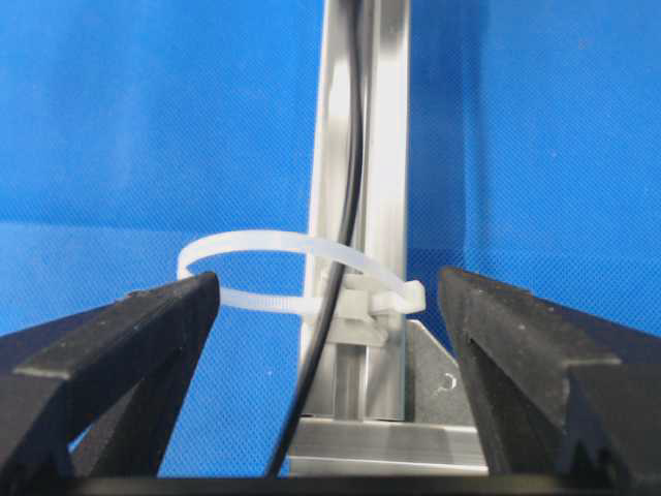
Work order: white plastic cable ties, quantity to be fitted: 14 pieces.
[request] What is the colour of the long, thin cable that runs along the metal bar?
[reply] Black
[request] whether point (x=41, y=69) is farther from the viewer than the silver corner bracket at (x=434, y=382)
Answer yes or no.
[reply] Yes
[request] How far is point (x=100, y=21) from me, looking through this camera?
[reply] 27.7 cm
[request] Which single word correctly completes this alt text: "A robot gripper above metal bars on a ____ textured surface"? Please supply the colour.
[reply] Blue
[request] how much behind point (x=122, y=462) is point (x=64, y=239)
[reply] 12.7 cm
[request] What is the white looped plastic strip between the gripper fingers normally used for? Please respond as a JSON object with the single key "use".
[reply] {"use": "fastening or bundling items together"}
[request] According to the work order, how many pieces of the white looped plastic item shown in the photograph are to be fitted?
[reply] The work order specifies that 14 pieces are to be fitted.
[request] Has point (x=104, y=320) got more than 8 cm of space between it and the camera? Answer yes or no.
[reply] Yes
